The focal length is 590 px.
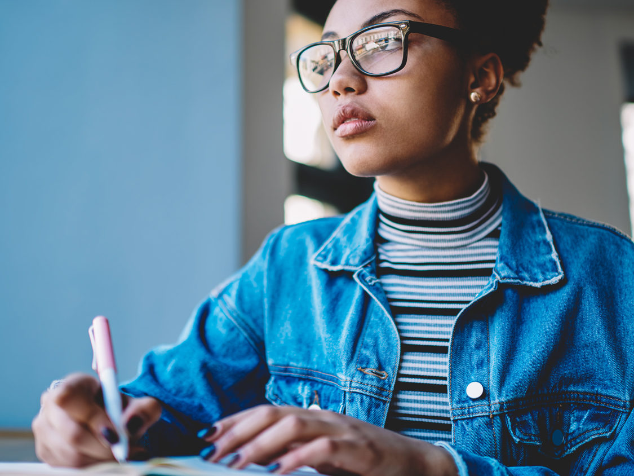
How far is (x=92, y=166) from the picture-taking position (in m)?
1.57

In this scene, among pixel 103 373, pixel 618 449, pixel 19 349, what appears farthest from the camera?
pixel 19 349

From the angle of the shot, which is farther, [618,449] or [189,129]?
[189,129]

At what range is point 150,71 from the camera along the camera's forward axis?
64.9 inches

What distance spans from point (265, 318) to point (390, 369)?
22cm

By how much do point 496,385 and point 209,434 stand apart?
1.43ft

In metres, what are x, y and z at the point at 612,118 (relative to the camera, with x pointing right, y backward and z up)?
(1.63, -3.26, 0.66)

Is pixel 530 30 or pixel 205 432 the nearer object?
pixel 205 432

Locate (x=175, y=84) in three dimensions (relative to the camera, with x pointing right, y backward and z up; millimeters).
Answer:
(-399, -1655, 432)

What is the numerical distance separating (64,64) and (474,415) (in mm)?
1410

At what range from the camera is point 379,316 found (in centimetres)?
86

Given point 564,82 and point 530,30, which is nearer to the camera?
point 530,30

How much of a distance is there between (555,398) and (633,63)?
3.35 meters

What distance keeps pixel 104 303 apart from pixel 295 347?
0.81m

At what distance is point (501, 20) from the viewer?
0.95 metres

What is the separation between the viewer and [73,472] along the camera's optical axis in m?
0.44

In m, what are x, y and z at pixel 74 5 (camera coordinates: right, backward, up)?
(-0.68, -1.63, 0.65)

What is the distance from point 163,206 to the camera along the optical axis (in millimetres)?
1597

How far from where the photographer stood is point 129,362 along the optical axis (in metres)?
1.52

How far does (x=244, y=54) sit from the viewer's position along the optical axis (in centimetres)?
175

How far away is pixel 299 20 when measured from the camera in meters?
2.00

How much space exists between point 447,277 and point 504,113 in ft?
8.24

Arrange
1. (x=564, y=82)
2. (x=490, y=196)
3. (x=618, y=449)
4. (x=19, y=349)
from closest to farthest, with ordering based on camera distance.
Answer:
(x=618, y=449) < (x=490, y=196) < (x=19, y=349) < (x=564, y=82)
